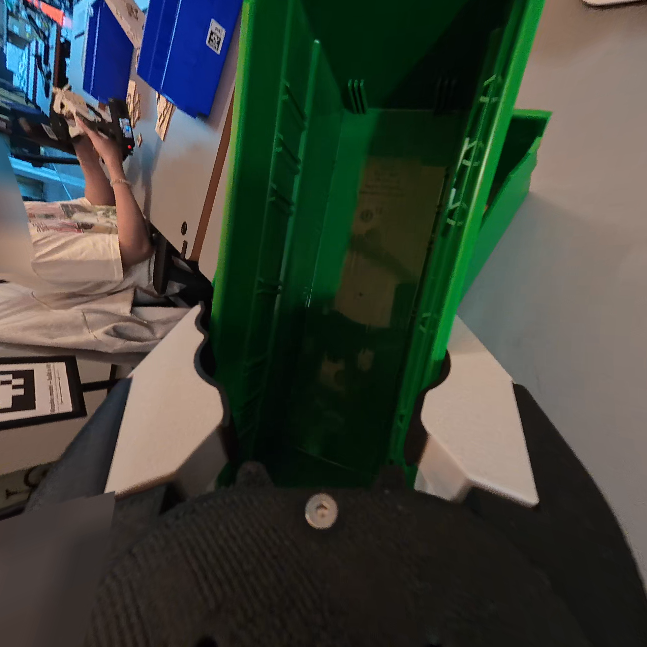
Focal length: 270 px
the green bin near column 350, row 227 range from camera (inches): 7.3
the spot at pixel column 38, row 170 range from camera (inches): 118.1
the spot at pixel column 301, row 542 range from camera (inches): 1.8
